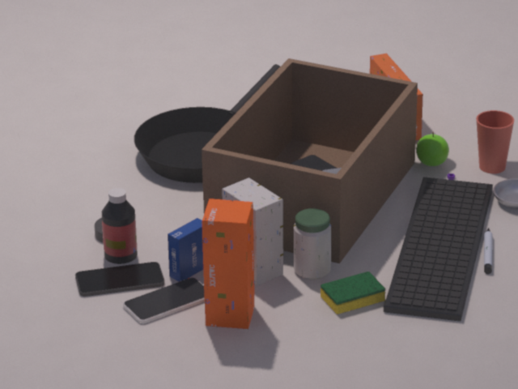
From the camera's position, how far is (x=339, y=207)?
3.19m

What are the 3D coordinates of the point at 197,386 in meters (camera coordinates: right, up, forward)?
(-0.098, -0.303, 2.951)

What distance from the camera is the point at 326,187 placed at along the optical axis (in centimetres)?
318.3

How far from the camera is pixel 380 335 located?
306.4 centimetres

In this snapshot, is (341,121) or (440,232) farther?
(341,121)

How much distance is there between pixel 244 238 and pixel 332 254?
0.30 metres

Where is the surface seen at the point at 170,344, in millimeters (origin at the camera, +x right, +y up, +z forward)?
(-144, -243, 3051)

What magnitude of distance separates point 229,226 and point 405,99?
0.57 meters

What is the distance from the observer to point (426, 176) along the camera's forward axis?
350.3 cm

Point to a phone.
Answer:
[166, 301]

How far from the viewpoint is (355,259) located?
3.26 meters

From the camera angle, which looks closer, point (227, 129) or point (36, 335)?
point (36, 335)

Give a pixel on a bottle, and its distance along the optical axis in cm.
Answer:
(119, 228), 322.1 cm

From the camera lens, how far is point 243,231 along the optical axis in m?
2.99

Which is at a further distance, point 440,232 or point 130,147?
point 130,147

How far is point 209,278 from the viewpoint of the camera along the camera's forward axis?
9.984 feet

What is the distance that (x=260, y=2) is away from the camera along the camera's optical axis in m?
4.17

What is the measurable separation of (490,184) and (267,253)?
1.662 ft

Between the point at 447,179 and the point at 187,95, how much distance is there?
616 mm
